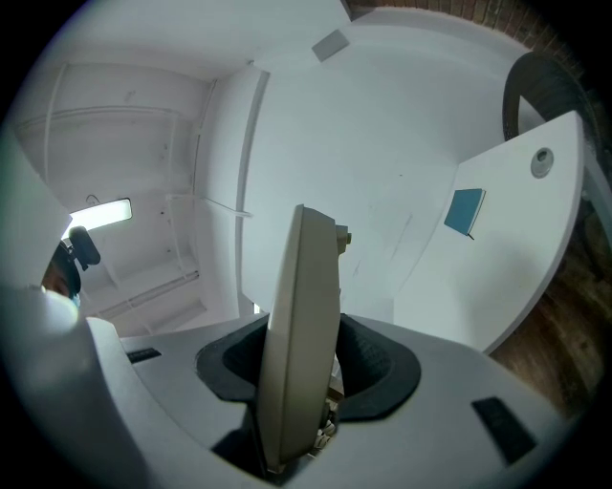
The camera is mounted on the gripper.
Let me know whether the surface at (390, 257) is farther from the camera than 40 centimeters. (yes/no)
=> Yes.
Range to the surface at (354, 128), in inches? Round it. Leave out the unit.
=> 25
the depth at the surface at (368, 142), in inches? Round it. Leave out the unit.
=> 25
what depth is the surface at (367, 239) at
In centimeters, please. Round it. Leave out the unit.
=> 78
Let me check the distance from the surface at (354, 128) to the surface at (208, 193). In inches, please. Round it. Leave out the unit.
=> 64
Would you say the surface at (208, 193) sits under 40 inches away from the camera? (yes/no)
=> No.
